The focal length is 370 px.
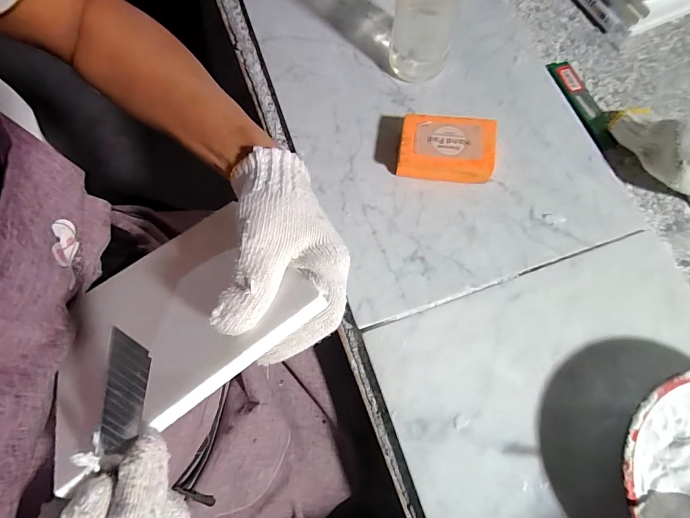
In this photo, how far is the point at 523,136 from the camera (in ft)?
1.283

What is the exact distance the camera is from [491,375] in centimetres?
32.6

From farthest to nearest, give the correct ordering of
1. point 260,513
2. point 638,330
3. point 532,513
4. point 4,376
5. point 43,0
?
point 260,513 → point 638,330 → point 532,513 → point 43,0 → point 4,376

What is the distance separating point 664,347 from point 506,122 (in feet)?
0.855

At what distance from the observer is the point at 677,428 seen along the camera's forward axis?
0.900 ft

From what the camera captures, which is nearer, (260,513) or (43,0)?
(43,0)

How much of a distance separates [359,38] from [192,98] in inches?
10.65

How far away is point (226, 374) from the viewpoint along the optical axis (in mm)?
189

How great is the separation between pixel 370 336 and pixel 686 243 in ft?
1.077

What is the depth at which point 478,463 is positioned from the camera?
30.4cm

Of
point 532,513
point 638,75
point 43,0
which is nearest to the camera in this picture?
point 43,0

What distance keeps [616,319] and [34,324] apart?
436 millimetres

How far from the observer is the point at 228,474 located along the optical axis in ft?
1.140

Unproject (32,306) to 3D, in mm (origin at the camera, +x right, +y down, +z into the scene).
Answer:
(-151, 23, 177)

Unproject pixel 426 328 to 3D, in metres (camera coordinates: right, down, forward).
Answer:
(0.076, 0.065, 0.339)

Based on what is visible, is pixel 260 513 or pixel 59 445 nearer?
pixel 59 445

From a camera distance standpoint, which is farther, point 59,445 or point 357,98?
point 357,98

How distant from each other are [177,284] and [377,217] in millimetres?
201

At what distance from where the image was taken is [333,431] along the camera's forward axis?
0.407 metres

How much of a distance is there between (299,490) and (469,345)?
0.752 ft

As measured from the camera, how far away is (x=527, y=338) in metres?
0.333

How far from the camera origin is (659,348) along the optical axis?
0.325 metres

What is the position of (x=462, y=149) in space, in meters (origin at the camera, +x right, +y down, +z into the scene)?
(0.115, -0.107, 0.358)
